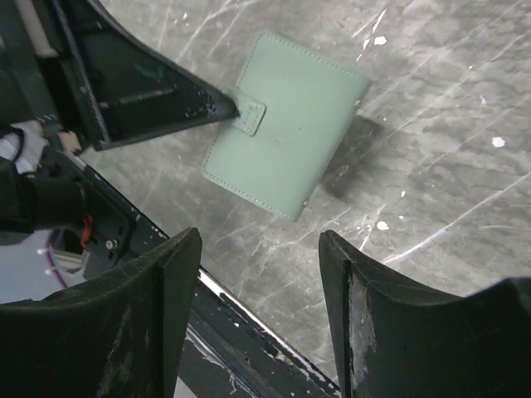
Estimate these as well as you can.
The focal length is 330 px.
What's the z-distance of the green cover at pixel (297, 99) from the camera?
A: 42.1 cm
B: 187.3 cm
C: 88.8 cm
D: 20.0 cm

D

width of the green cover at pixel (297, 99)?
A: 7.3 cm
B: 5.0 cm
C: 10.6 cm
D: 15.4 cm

A

